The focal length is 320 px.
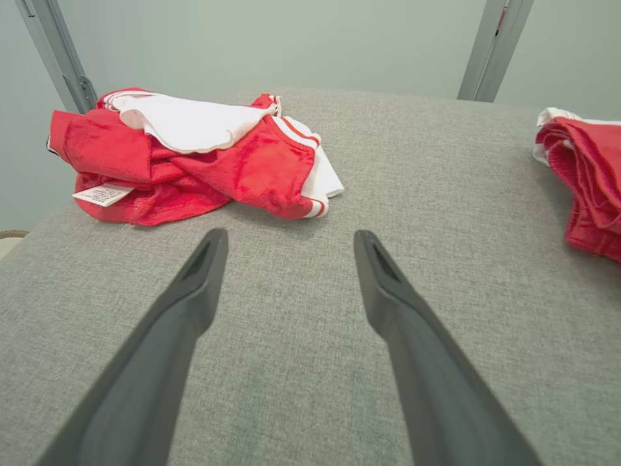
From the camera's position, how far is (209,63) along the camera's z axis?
0.72 meters

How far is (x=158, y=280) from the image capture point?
18.4 cm

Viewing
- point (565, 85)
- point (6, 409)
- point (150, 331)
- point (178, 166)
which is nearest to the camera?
point (150, 331)

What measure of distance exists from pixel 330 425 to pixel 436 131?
10.62 inches

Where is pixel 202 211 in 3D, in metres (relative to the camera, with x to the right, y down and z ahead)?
(-0.078, -0.015, 0.221)

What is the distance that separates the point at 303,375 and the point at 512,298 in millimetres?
121

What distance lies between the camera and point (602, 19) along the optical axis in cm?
53.1

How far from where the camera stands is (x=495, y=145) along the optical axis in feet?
0.95

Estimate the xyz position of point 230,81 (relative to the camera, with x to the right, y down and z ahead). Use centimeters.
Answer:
(-19.5, -37.2, 74.2)

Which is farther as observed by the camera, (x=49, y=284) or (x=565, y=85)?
(x=565, y=85)

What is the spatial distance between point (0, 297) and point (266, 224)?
0.588 ft

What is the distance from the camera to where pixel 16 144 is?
1.686 feet

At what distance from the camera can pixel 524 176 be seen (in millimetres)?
255

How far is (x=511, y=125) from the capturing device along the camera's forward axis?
0.33 m

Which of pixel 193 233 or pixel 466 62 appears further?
pixel 466 62

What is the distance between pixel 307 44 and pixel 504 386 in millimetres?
698

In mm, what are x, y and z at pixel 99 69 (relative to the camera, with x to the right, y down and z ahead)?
(-578, -451, 789)

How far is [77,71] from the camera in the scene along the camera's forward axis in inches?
31.48

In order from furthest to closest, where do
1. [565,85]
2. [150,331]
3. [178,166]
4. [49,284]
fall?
[565,85] → [178,166] → [49,284] → [150,331]

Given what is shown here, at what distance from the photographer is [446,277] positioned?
18.8 centimetres

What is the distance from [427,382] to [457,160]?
9.59 inches

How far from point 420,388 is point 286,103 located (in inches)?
14.10
